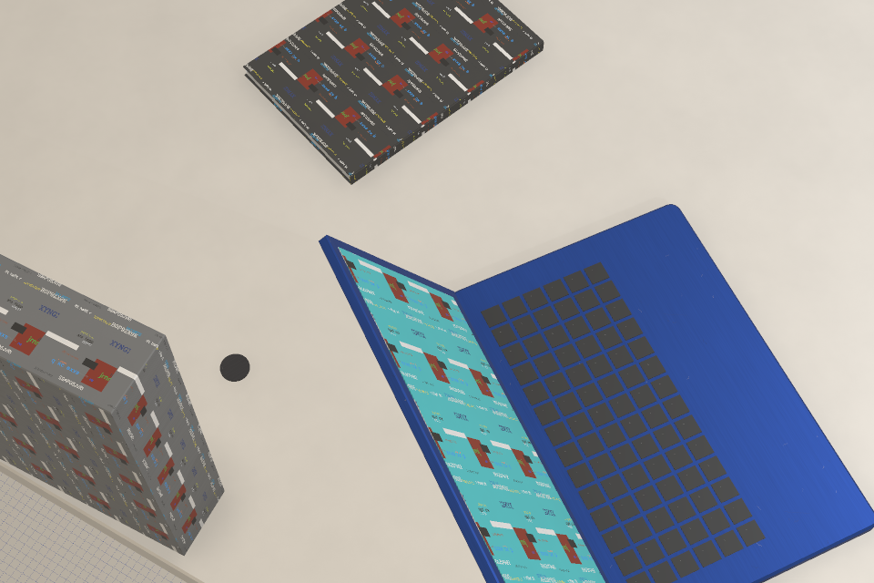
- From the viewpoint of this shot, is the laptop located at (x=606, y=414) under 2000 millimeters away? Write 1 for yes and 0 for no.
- 1
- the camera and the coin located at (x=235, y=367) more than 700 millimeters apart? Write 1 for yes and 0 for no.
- 1
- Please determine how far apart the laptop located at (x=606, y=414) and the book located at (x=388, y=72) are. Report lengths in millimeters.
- ~377 millimeters
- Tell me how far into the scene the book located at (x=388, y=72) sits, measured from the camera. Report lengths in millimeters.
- ~1253 millimeters
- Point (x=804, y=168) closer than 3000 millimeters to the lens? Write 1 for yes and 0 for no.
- 1
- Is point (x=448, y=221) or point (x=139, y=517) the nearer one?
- point (x=139, y=517)
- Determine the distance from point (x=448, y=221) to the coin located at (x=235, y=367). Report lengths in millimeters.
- ~222 millimeters
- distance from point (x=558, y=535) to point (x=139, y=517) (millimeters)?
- ~305 millimeters
